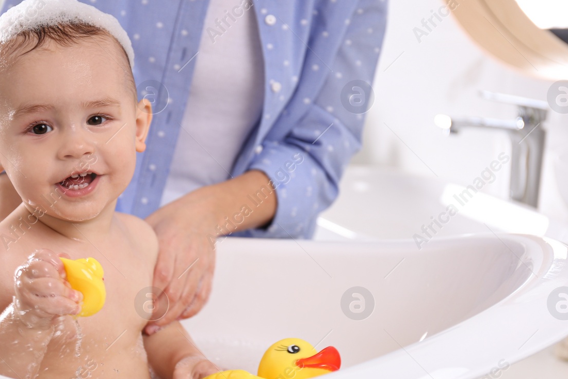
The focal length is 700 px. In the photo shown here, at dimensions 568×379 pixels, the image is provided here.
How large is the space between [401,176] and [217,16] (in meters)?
1.00

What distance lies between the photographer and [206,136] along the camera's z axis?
1.10m

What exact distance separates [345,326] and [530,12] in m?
1.00

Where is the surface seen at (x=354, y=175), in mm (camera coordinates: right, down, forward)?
(197, -38, 1971)

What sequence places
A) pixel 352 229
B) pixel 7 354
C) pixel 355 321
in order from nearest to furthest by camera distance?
1. pixel 7 354
2. pixel 355 321
3. pixel 352 229

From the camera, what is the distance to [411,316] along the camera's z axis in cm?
96

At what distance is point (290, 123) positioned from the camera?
113cm

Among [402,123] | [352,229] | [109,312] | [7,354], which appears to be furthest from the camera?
[402,123]

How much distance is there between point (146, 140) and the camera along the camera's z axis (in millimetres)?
1058

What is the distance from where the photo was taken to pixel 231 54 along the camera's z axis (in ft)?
3.51

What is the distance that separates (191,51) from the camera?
104 centimetres

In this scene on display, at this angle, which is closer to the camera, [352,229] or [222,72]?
[222,72]

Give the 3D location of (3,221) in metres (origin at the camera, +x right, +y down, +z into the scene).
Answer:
(-0.30, 0.03, 0.73)

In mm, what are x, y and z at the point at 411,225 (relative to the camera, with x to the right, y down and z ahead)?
(334, 94, 1844)

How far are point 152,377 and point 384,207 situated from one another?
1145 millimetres

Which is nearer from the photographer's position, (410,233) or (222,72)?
(222,72)

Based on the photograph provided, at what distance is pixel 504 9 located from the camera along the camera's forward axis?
165cm

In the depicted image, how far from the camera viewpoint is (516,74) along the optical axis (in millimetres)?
1693

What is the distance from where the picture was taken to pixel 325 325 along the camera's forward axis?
103cm

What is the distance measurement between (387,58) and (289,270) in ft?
4.16

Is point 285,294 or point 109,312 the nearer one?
point 109,312

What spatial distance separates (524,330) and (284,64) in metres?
0.60

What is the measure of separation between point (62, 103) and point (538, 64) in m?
1.22
